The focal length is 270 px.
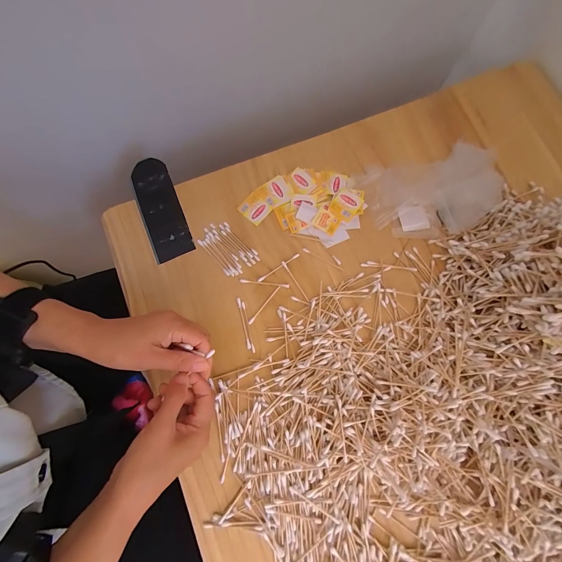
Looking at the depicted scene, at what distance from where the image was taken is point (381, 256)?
1.314 ft

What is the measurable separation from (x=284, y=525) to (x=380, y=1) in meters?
0.768

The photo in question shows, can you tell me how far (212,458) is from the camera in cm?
34.5

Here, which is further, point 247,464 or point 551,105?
point 551,105

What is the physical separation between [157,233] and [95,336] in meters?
0.198

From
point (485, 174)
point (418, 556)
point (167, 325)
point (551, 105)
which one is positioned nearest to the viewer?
point (167, 325)

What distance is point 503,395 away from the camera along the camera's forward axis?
32.7 cm

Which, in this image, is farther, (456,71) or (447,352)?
(456,71)

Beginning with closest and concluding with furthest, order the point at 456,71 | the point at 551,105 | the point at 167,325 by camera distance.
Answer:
the point at 167,325 → the point at 551,105 → the point at 456,71

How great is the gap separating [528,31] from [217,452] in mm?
1015

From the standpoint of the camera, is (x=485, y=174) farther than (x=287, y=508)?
Yes

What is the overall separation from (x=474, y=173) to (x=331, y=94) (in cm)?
38.0

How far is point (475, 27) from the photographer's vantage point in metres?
0.564

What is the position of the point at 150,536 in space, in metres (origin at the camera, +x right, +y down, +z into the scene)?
(-0.174, 0.341, 0.358)

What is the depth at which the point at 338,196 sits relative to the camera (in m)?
0.414

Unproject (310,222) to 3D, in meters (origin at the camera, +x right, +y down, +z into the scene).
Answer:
(0.045, -0.088, 0.406)

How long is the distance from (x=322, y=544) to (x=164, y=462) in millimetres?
242

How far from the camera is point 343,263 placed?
1.311 ft

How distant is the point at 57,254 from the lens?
744mm

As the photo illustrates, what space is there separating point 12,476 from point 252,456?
0.229m

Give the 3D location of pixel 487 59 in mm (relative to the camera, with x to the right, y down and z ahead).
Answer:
(488, -523, 633)

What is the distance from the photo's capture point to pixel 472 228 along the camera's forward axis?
0.403 m

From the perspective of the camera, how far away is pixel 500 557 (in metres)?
0.322
